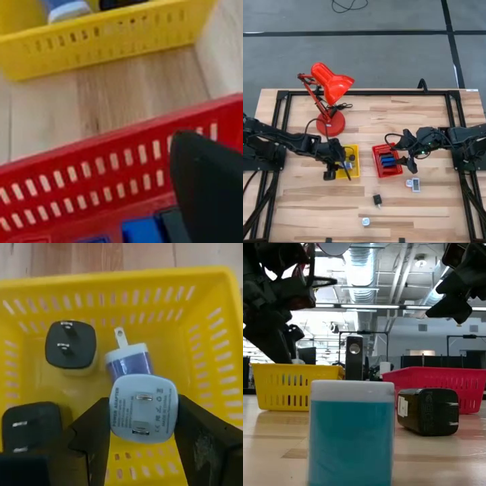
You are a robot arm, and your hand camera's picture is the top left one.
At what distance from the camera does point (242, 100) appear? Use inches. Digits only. 9.3
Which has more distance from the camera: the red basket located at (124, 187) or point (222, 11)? point (222, 11)
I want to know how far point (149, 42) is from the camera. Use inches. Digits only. 12.0
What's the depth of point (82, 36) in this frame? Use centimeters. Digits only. 28.3
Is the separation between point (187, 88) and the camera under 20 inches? Yep.
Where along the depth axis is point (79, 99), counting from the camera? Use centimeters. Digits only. 31.2
